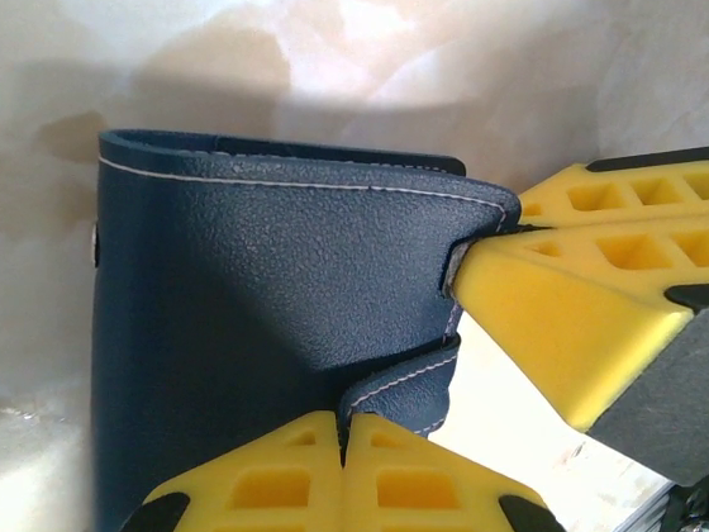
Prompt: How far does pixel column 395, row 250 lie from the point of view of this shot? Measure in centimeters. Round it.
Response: 9 centimeters

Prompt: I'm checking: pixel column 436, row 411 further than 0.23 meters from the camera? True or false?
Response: false

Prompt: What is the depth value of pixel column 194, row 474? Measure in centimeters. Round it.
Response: 7 centimeters

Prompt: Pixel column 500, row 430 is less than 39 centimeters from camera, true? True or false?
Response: true

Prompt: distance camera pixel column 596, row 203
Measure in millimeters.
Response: 114 millimeters

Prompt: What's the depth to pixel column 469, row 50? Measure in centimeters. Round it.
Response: 10 centimeters

